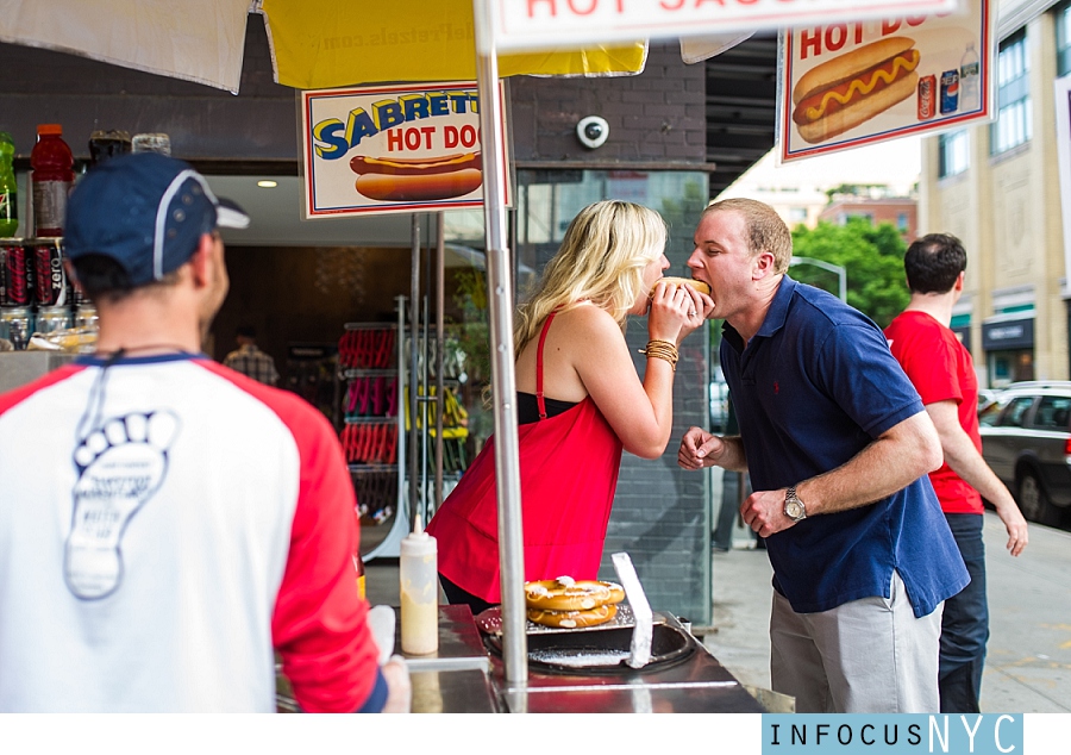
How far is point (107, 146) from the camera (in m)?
3.24
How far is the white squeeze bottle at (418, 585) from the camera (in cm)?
213.7
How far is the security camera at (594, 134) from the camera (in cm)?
605.9
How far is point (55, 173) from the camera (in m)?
3.25
